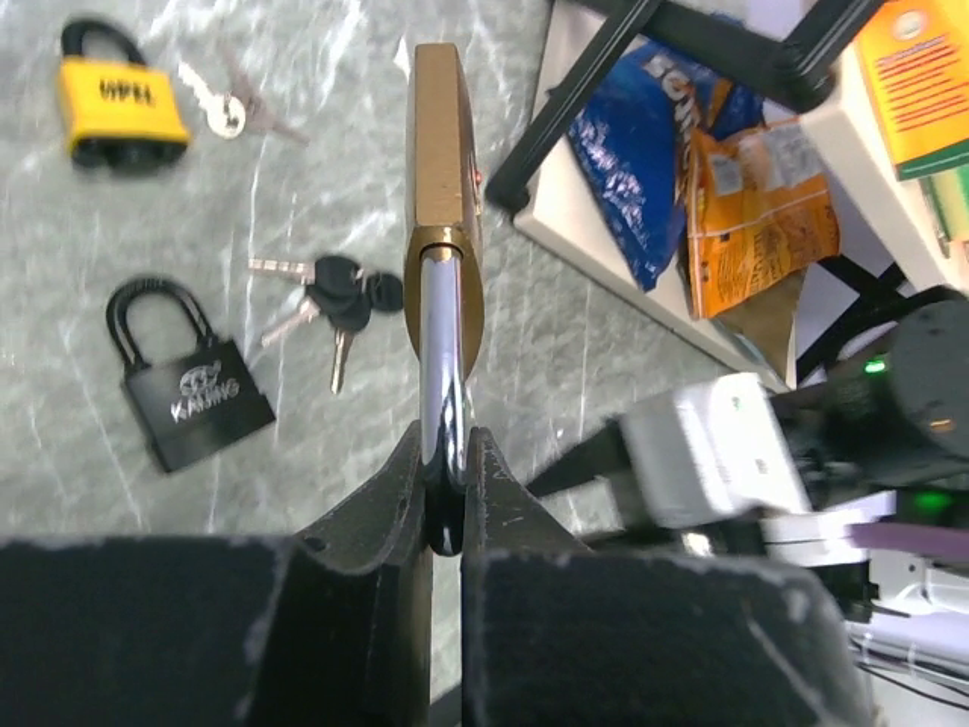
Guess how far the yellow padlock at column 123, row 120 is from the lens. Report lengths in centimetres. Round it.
26 cm
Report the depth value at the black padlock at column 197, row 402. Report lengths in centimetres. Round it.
27 cm
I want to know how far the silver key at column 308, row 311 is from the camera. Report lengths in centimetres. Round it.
34 cm
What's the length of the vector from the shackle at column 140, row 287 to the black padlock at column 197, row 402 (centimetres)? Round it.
6 cm
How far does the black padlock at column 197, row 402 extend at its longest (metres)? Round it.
0.09 m
